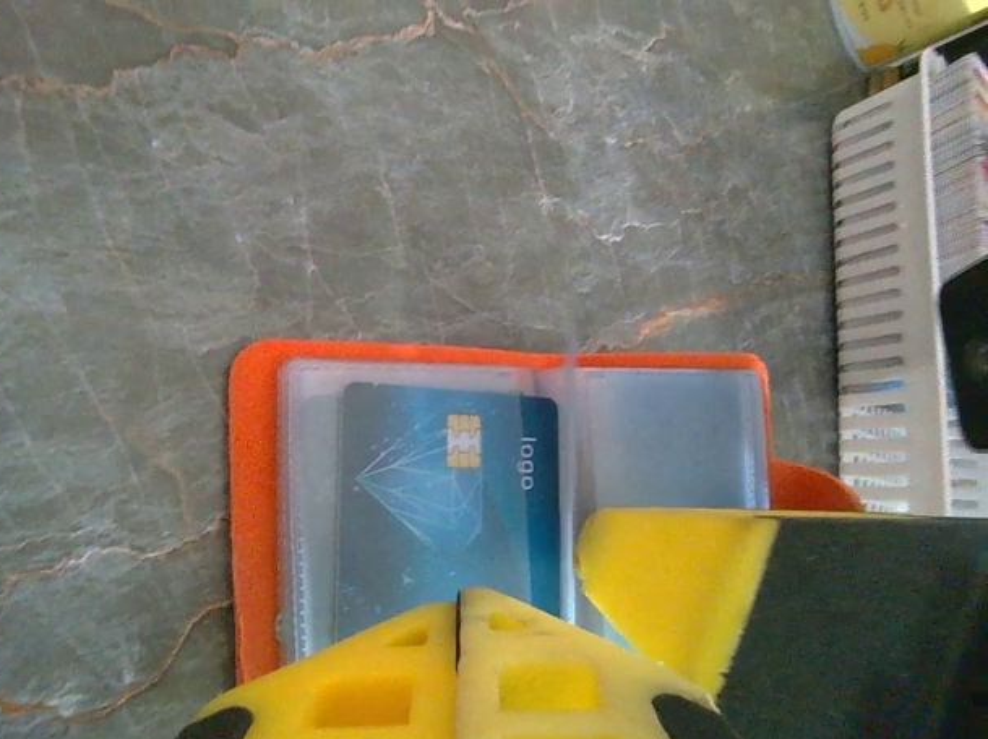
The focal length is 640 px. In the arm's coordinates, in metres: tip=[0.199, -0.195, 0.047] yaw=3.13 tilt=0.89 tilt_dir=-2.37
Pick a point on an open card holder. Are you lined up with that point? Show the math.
Open card holder: at (253, 519)
Going straight down, the gripper lands at: (352, 595)
Gap right in the picture ≈ -0.017 m
Gap up in the picture ≈ 0.015 m
Picture right, in the arm's axes = (cos(yaw), sin(yaw)) = (cos(3.13), sin(3.13)) = (-1.000, 0.012)
Picture up, in the arm's axes = (-sin(yaw), cos(yaw)) = (-0.012, -1.000)
Move = gap right × picture right + gap up × picture up = -0.017 × (-1.000, 0.012) + 0.015 × (-0.012, -1.000) = (0.017, -0.015) m
New position = tip + move = (0.199, -0.195) + (0.017, -0.015) = (0.216, -0.210) m
Distance to move = √(0.017² + (-0.015)²) = 0.023 m
Lined up (within 0.02 m)? 0.023 ≥ 0.02, so no
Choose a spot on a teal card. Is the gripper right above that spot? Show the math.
Teal card: at (438, 504)
Going straight down, the gripper lands at: (352, 595)
Gap right in the picture ≈ 0.019 m
Gap up in the picture ≈ 0.016 m
Picture right, in the arm's axes = (cos(yaw), sin(yaw)) = (cos(3.13), sin(3.13)) = (-1.000, 0.012)
Picture up, in the arm's axes = (-sin(yaw), cos(yaw)) = (-0.012, -1.000)
Move = gap right × picture right + gap up × picture up = 0.019 × (-1.000, 0.012) + 0.016 × (-0.012, -1.000) = (-0.019, -0.016) m
New position = tip + move = (0.199, -0.195) + (-0.019, -0.016) = (0.180, -0.211) m
Distance to move = √((-0.019)² + (-0.016)²) = 0.025 m
Lined up (within 0.02 m)? 0.025 ≥ 0.02, so no
